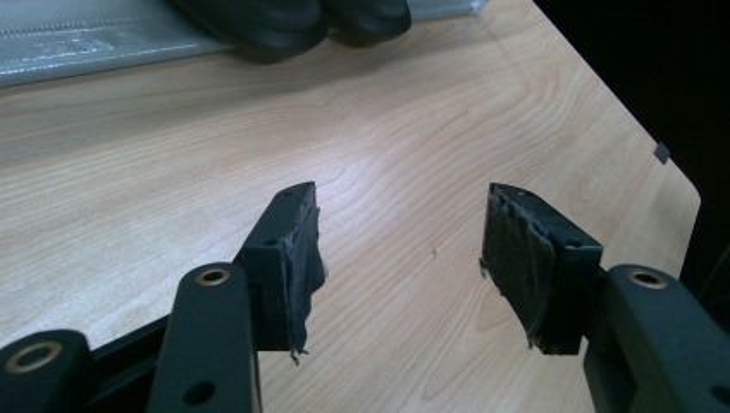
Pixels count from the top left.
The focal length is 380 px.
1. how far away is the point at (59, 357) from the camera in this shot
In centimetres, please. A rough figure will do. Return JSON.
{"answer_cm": 5}
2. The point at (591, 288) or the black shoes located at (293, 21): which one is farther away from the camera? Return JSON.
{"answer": "black shoes located at (293, 21)"}
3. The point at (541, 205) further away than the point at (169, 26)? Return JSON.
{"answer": false}
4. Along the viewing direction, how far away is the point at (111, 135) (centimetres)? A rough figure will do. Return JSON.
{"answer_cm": 18}
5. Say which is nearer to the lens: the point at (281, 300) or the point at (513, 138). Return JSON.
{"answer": "point at (281, 300)"}
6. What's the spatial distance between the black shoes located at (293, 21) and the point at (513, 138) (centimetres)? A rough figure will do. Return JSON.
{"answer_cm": 23}
